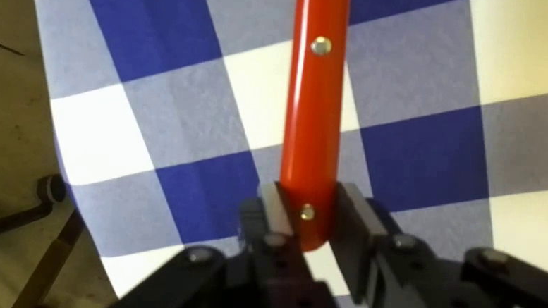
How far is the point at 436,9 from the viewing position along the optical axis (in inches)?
7.61

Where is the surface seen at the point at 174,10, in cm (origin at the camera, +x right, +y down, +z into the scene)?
(-3.8, -5.5, 19.5)

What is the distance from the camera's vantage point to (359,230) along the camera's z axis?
0.465ft

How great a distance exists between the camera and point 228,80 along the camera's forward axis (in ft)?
0.680

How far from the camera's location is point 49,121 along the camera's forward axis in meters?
1.046

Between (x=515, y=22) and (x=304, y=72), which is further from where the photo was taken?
(x=515, y=22)

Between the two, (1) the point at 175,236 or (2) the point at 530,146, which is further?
(1) the point at 175,236

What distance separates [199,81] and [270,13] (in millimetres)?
39

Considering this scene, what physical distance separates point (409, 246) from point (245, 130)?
101 millimetres

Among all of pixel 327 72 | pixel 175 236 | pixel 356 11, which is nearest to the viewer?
pixel 327 72

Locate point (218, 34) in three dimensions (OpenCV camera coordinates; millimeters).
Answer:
(-22, -46, 199)

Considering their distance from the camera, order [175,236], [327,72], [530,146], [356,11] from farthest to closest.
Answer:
[175,236]
[530,146]
[356,11]
[327,72]

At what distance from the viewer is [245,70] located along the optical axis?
205mm

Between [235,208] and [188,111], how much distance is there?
0.051m

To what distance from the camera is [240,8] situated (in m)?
0.194

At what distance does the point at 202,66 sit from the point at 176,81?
13 millimetres

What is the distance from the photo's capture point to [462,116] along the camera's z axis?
8.33 inches

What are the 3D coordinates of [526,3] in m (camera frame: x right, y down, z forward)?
(0.086, -0.052, 0.192)

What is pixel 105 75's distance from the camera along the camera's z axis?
0.207 m

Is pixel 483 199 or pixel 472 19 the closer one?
pixel 472 19

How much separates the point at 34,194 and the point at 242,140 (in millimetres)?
1056

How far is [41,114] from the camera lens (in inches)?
40.93

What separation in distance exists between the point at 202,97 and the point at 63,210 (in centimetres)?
104.6
